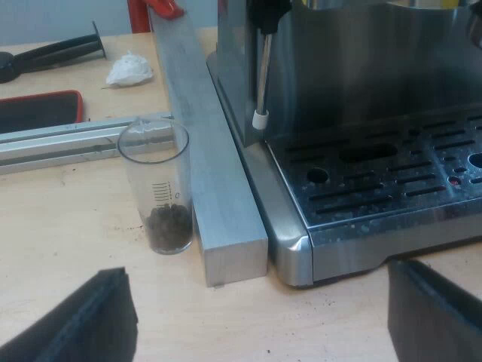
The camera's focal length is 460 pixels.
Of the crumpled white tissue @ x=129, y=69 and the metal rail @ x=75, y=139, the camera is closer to the metal rail.
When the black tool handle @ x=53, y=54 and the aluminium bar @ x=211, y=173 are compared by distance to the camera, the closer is the aluminium bar.
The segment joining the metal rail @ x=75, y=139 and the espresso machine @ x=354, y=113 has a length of 27.4 centimetres.
